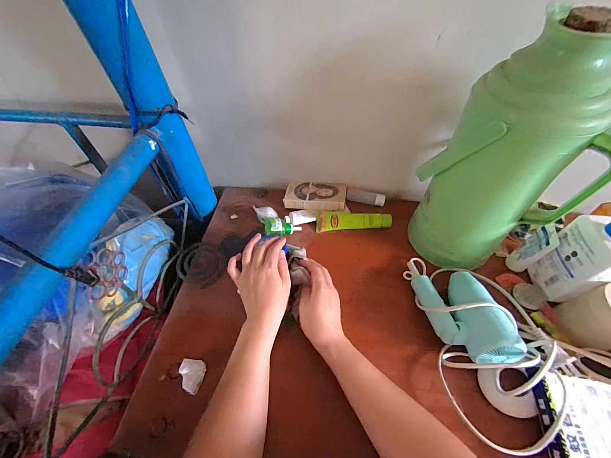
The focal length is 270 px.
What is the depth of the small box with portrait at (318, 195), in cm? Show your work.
Edge pixels: (284, 195), (346, 196)
Actual span ~ 14.0 cm
Span in pixels = sqrt((346 - 284)**2 + (196 - 195)**2) = 62 px
Depth = focal length * actual span / span in pixels = 270 * 14.0 / 62 = 61.0 cm
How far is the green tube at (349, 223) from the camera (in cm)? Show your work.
Edge pixels: (316, 222), (392, 217)
Actual span ~ 16.0 cm
Span in pixels = sqrt((392 - 316)**2 + (222 - 217)**2) = 76 px
Depth = focal length * actual span / span in pixels = 270 * 16.0 / 76 = 56.8 cm
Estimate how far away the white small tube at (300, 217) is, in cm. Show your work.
Edge pixels: (285, 219), (316, 215)
Actual span ~ 7.0 cm
Span in pixels = sqrt((316 - 285)**2 + (219 - 215)**2) = 31 px
Depth = focal length * actual span / span in pixels = 270 * 7.0 / 31 = 61.0 cm
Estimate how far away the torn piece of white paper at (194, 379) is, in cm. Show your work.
Edge pixels: (192, 359), (192, 395)
Actual span ~ 5.4 cm
Span in pixels = 395 - 359 = 36 px
Depth = focal length * actual span / span in pixels = 270 * 5.4 / 36 = 40.5 cm
